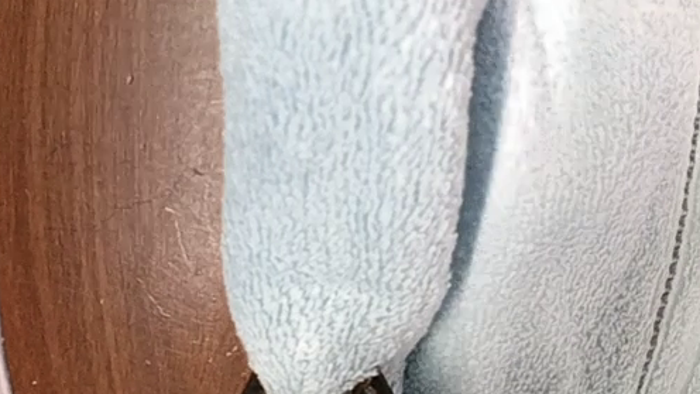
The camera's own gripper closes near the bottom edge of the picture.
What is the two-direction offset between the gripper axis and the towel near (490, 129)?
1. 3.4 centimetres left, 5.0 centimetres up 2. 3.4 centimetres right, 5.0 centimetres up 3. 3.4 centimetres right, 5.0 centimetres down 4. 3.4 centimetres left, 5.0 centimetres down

2

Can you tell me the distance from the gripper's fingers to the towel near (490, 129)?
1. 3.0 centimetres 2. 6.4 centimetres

2

